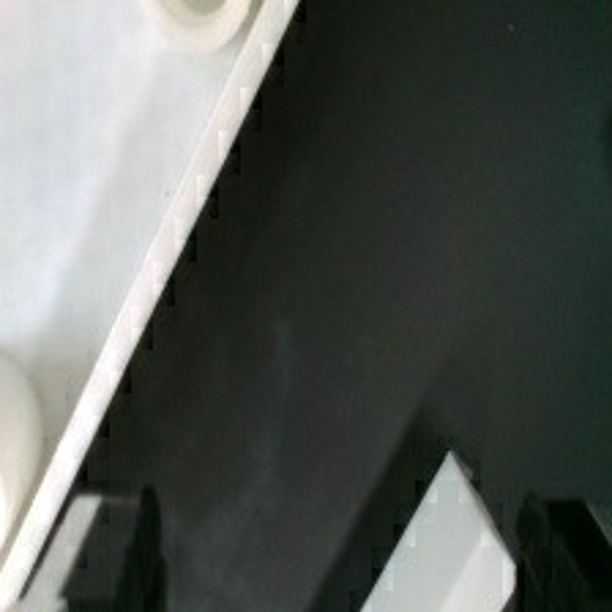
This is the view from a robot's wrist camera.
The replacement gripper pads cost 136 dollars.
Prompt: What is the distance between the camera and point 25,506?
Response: approx. 14 cm

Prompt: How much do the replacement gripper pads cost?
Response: They cost 136 dollars.

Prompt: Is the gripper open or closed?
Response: The gripper looks open, with its two dark fingers wide apart.

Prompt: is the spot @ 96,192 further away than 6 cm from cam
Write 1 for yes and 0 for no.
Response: 1

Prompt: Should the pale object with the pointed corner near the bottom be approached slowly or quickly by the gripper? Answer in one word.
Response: Slowly

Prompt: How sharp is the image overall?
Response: Blurry, with blocky compression artifacts

